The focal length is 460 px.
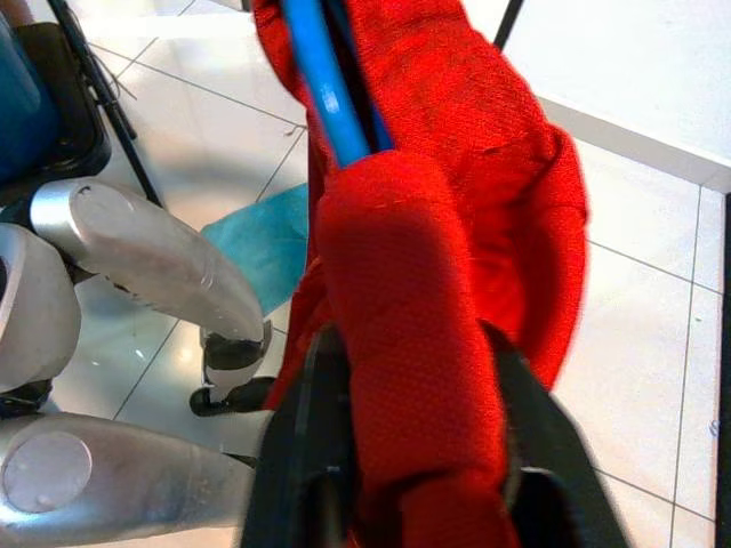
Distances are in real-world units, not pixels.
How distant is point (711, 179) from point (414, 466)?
1.545 metres

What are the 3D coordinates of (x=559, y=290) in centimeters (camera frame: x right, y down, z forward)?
(4.5, 0.5, 10.7)

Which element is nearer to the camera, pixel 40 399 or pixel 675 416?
pixel 40 399

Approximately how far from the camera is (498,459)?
0.061 meters

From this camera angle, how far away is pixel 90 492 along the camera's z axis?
32.2 cm

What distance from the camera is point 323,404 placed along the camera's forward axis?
0.224 ft

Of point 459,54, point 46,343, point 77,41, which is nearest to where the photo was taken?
point 459,54

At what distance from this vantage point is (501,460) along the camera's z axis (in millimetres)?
61

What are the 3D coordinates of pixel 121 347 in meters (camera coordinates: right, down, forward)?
(-0.505, 0.165, 0.949)

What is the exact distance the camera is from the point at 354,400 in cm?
6.8

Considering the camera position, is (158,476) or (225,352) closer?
(158,476)

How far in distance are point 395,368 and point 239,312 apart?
52.4cm

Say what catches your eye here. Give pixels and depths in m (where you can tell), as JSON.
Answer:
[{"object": "blue hanger", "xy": [326, 104]}, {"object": "red sweater", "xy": [433, 263], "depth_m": 0.068}]

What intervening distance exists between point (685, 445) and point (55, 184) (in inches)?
47.38

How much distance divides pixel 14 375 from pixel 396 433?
1.027ft

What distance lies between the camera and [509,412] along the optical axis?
66 mm

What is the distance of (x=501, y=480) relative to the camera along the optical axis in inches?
2.35

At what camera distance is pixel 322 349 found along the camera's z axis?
0.077 metres
